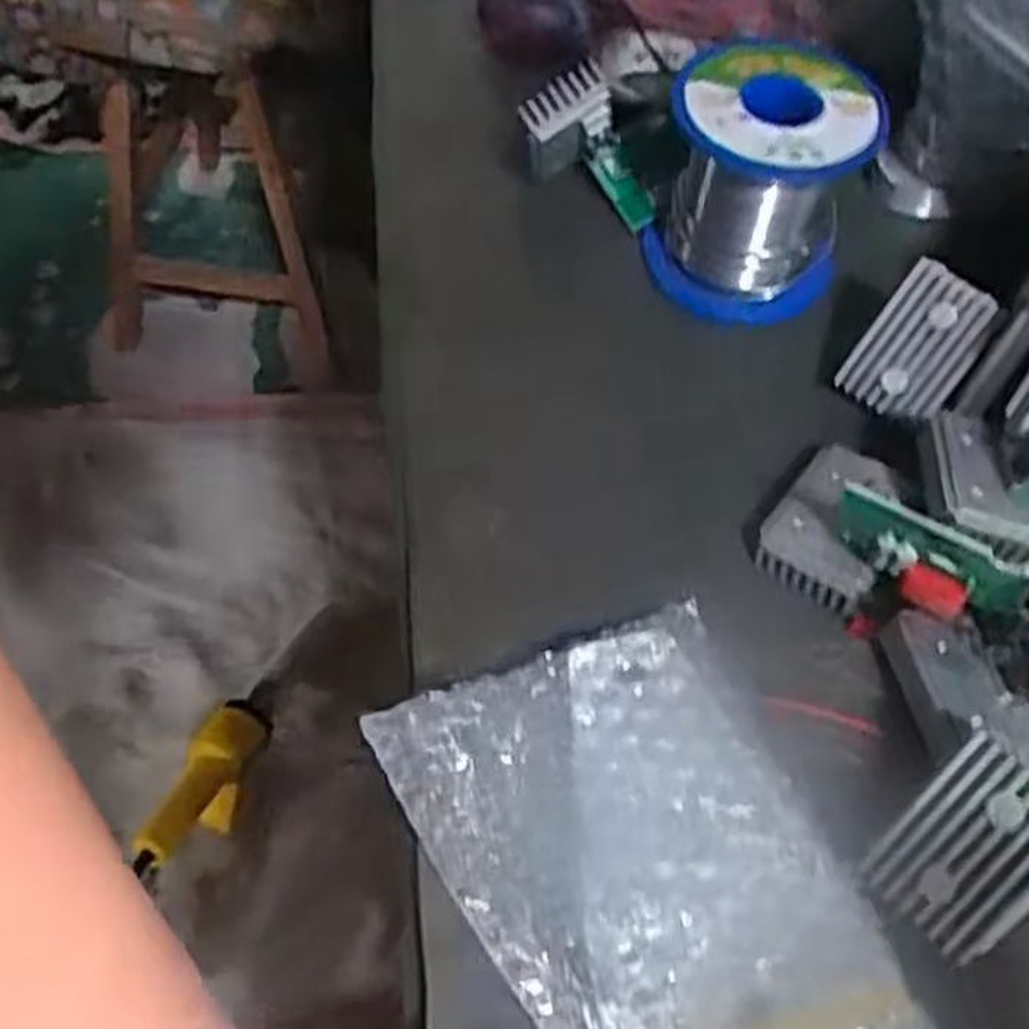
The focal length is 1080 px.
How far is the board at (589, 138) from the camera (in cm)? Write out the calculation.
Edges: (569, 68), (634, 234)
True size: about 6.3 cm
Size in pixels = sqrt((634 - 569)^2 + (234 - 68)^2) = 178 px
Distance = focal length * true size / size in pixels = 1080 * 6.3 / 178 = 38.2 cm
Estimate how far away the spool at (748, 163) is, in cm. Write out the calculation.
Edges: (793, 41), (737, 322)
True size: about 9.9 cm
Size in pixels = sqrt((793 - 737)^2 + (322 - 41)^2) = 287 px
Distance = focal length * true size / size in pixels = 1080 * 9.9 / 287 = 37.3 cm
